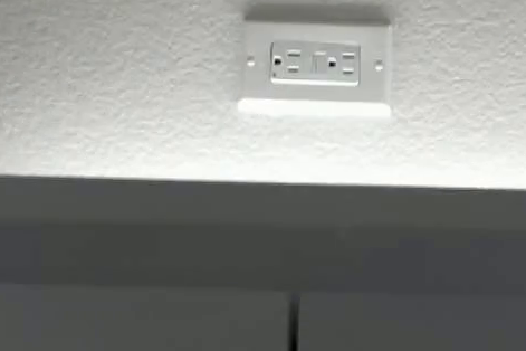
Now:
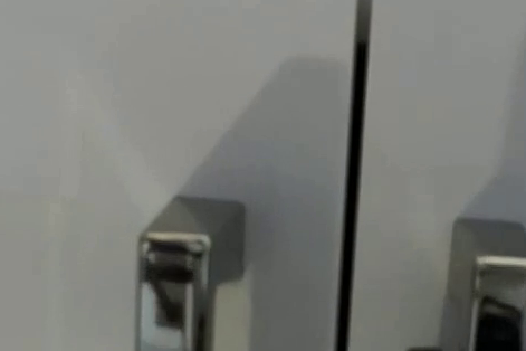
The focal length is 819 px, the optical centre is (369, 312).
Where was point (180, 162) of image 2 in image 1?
out of view
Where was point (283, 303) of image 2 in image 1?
out of view
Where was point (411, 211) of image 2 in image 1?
out of view
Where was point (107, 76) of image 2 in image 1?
out of view
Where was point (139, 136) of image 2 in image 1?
out of view
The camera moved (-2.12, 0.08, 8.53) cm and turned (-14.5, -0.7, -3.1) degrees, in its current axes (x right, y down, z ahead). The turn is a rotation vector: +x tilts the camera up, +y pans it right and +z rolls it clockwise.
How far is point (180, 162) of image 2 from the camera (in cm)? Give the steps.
In image 1: out of view, so can't triangulate
Depth by eye: about 16.8 cm
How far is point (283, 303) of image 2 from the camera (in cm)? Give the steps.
In image 1: out of view, so can't triangulate
Depth by eye: about 17.1 cm
